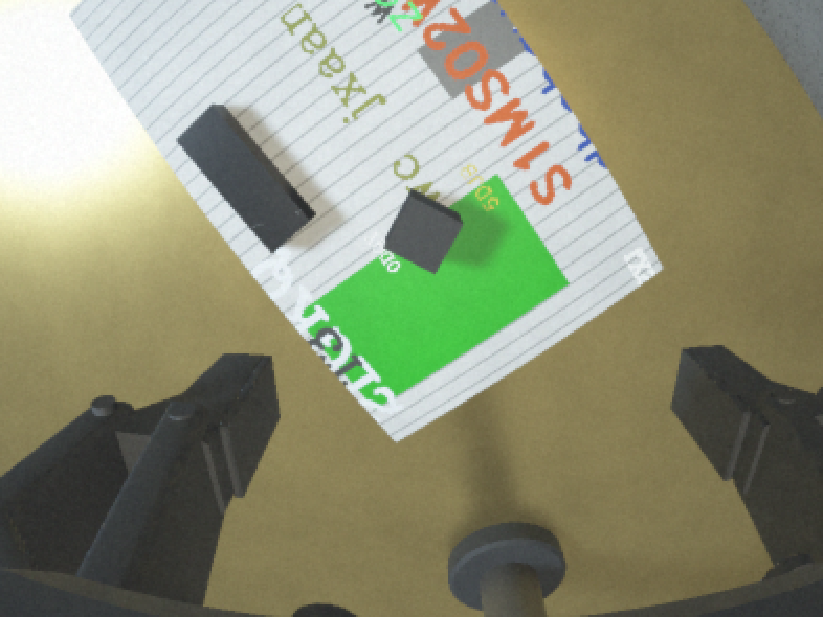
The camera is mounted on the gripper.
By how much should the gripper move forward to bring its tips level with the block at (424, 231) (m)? Looks like 0.165 m.
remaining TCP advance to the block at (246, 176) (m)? About 0.173 m along the axis.
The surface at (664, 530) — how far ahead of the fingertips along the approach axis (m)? 0.202 m or so.
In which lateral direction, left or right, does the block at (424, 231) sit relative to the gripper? Going by the photo, left.
